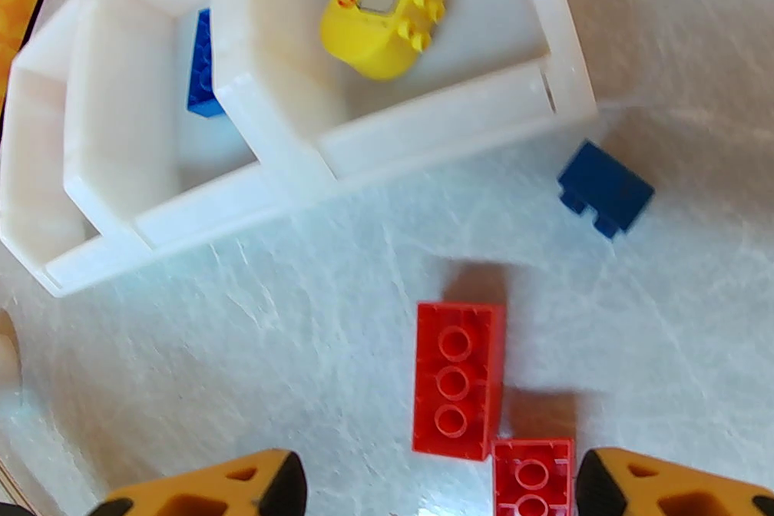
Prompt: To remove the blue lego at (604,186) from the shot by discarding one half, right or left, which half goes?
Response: Right

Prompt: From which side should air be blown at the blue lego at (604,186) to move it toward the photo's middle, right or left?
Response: Right

